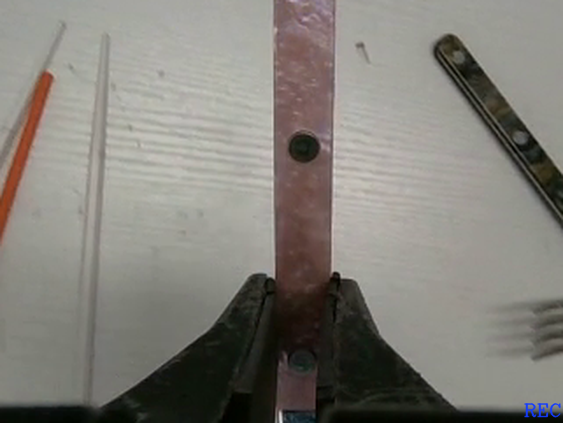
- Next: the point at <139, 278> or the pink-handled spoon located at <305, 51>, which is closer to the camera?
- The pink-handled spoon located at <305, 51>.
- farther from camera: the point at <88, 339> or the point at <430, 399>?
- The point at <88, 339>, I'd say.
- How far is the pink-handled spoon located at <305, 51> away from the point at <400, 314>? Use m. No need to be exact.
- They're about 0.20m apart.
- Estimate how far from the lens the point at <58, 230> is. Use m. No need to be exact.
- Looks like 0.29m.
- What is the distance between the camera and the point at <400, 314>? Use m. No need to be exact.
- Depth: 0.31m.
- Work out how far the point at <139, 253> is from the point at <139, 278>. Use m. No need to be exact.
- Best guess: 0.01m.
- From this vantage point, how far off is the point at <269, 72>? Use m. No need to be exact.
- 0.30m or so.
